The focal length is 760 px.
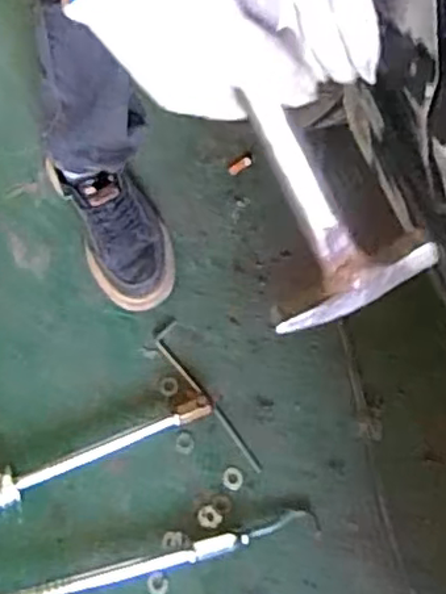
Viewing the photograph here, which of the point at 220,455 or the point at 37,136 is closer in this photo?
the point at 220,455

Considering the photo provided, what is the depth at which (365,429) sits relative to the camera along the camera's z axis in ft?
3.106

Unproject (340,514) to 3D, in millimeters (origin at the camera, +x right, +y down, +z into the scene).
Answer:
(129, 244, 909)

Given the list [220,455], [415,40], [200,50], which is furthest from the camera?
[220,455]

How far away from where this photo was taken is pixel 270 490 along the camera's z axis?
3.024 feet

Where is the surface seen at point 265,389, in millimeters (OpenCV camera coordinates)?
(49, 112, 965)

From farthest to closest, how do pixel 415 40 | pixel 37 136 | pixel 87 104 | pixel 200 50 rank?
pixel 37 136
pixel 87 104
pixel 415 40
pixel 200 50

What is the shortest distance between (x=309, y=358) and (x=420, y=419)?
0.146m

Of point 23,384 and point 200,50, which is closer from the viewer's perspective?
point 200,50

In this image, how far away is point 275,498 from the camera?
3.008ft

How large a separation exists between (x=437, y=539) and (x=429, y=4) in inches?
26.82

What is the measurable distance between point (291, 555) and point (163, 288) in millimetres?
341

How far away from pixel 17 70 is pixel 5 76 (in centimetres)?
2.0

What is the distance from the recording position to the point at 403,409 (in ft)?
3.130

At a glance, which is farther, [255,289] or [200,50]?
[255,289]

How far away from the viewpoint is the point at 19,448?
0.924 m

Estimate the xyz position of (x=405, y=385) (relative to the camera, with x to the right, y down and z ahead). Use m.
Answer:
(0.217, 0.104, 0.963)

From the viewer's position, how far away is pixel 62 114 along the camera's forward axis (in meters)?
0.830

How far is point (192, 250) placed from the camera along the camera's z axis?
102.5cm

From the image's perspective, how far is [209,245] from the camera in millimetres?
1030

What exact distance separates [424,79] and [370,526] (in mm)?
600

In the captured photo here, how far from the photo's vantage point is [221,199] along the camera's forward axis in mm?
1050

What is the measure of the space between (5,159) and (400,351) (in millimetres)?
589
